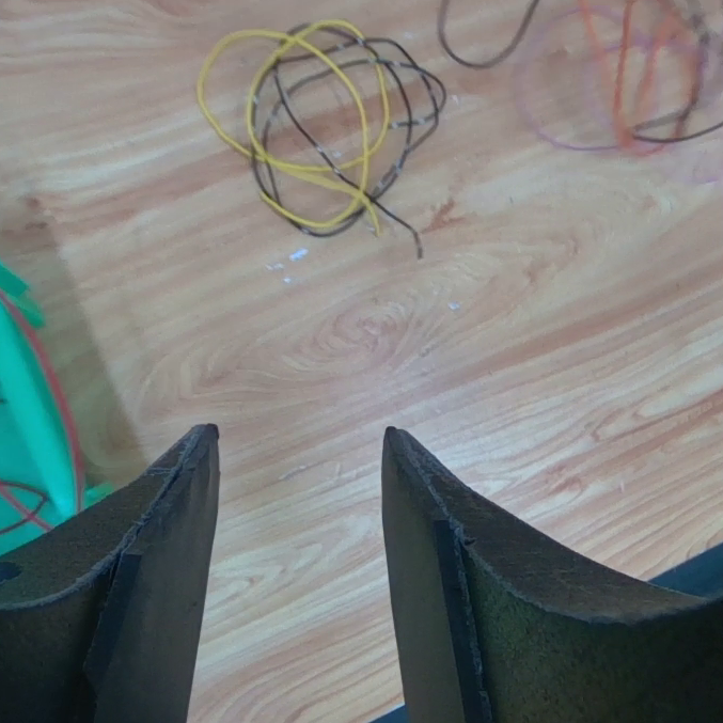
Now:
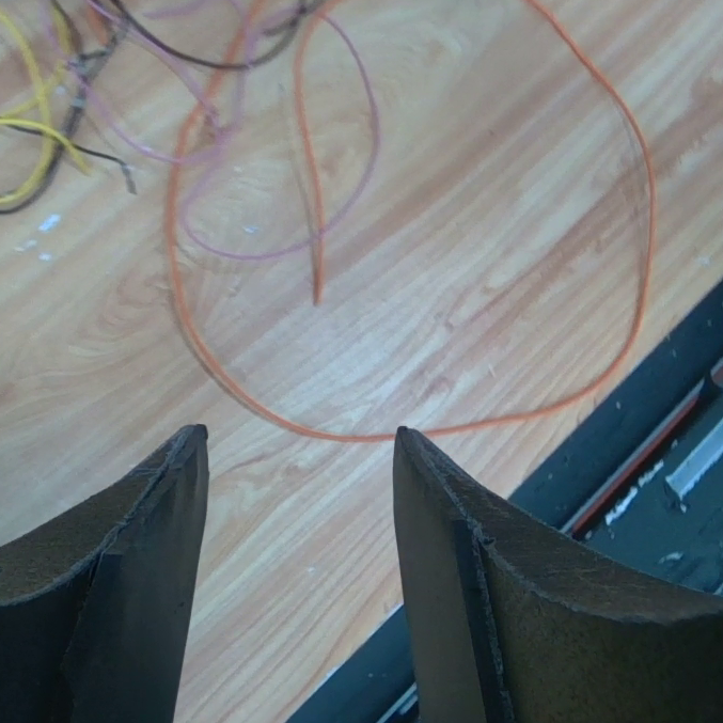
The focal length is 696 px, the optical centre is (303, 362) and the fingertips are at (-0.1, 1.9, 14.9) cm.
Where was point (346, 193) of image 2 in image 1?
[539, 300]
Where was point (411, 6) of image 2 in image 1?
[635, 162]
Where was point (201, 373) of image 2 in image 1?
[379, 410]
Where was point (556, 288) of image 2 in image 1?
[700, 434]
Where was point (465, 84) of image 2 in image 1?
[665, 238]
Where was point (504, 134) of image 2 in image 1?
[688, 288]
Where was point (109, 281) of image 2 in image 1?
[328, 314]
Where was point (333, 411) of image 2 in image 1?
[477, 477]
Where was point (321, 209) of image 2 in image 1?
[515, 307]
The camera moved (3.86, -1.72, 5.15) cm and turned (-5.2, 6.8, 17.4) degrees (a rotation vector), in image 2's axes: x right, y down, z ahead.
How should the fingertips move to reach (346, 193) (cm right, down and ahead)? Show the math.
Match in image 1: (539, 300)
Lens distortion: small
With the camera's turn undone = (539, 300) rotated by (5.2, -6.8, -17.4) degrees = (416, 185)
Shift in x = 416 - 346 = 70 px
Pixels from centre = 416 - 303 = 113 px
Depth = (focal length * move right - pixels from centre * move ahead) / shift = (696 * 3.86 - 113 * 5.15) / 70 = (2686.56 - 581.95) / 70 = 2104.61 / 70 = 30.1 cm
Right of the camera = (x - centre x) * depth / focal length = (346 - 303) * 30.1 / 696 = 1.9 cm
Down from the camera = (y - centre y) * depth / focal length = (193 - 362) * 30.1 / 696 = -7.3 cm
From the fingertips = (right, down, depth) - fingertips = (1.9, -7.3, 30.1) - (-0.1, 1.9, 14.9) = (2.0, -9.2, 15.2) cm
Between the fingers? no
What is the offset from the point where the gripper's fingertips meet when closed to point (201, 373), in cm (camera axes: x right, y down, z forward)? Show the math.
Match in image 1: (379, 410)
Lens distortion: small
With the camera's turn undone = (379, 410) rotated by (5.2, -6.8, -17.4) degrees = (299, 335)
Shift in x = 299 - 201 = 98 px
Pixels from centre = 299 - 303 = -4 px
Depth = (focal length * move right - pixels from centre * move ahead) / shift = (696 * 3.86 - (-4) * 5.15) / 98 = (2686.56 - (-20.6)) / 98 = 2707.16 / 98 = 27.6 cm
Right of the camera = (x - centre x) * depth / focal length = (201 - 303) * 27.6 / 696 = -4.0 cm
Down from the camera = (y - centre y) * depth / focal length = (373 - 362) * 27.6 / 696 = 0.4 cm
From the fingertips = (right, down, depth) - fingertips = (-4.0, 0.4, 27.6) - (-0.1, 1.9, 14.9) = (-3.9, -1.5, 12.7) cm
Between the fingers? no
